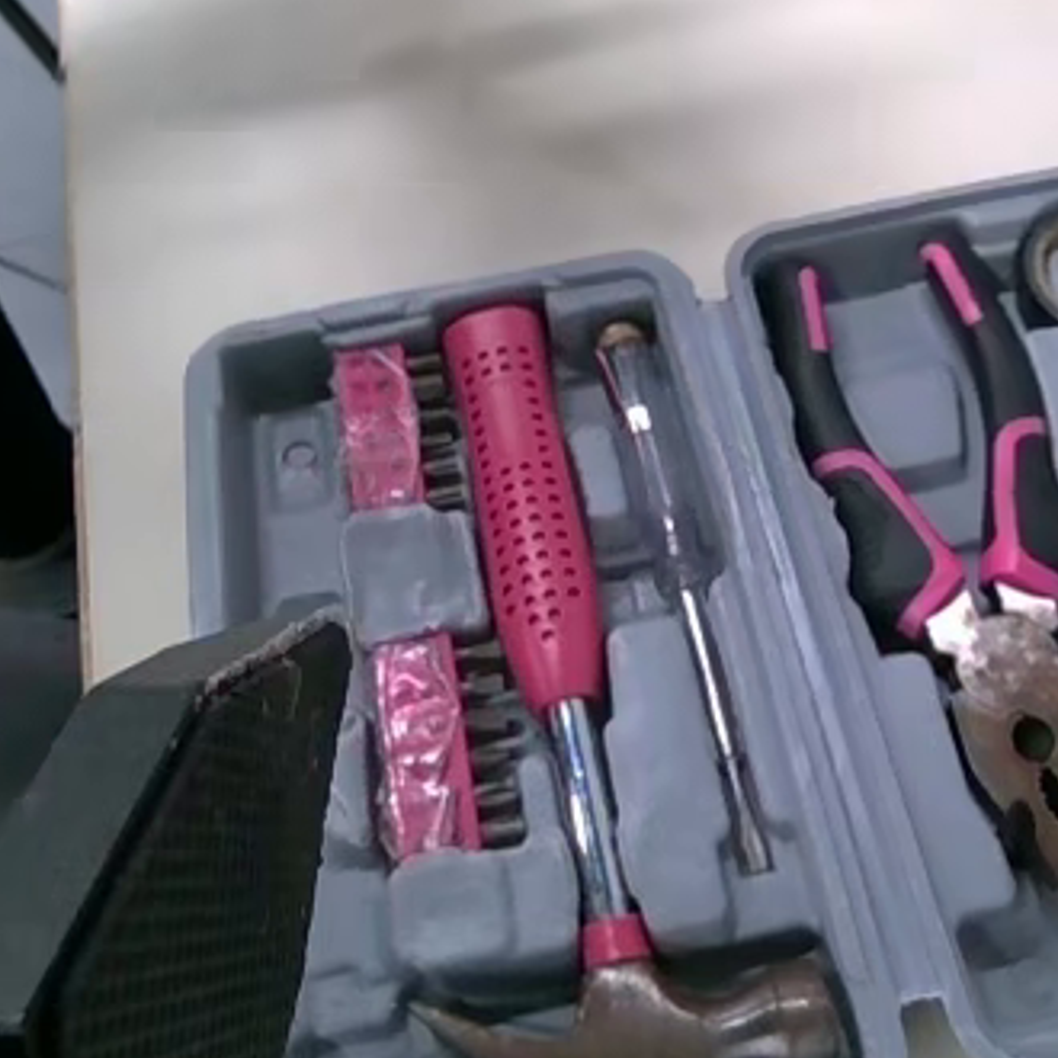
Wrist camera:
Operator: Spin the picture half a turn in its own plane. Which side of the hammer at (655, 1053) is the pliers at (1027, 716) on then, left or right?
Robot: left
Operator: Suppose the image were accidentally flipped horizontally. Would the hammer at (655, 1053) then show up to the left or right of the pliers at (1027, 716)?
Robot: right
